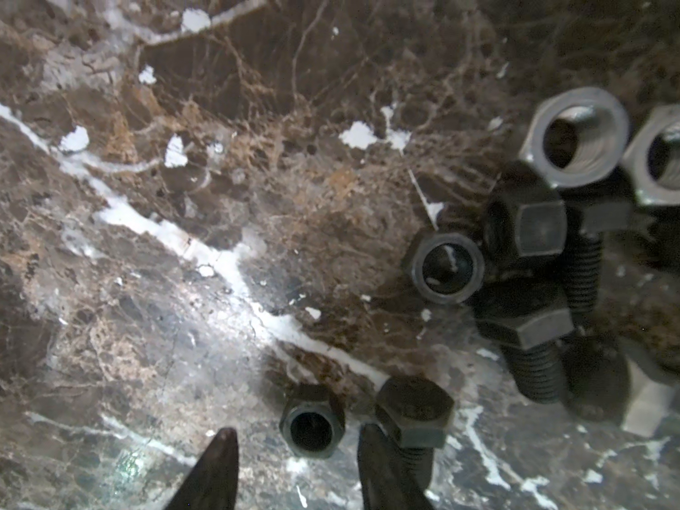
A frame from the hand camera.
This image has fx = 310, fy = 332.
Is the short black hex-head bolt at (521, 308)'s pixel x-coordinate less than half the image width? No.
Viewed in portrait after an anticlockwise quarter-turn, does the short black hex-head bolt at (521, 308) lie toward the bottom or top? Top.
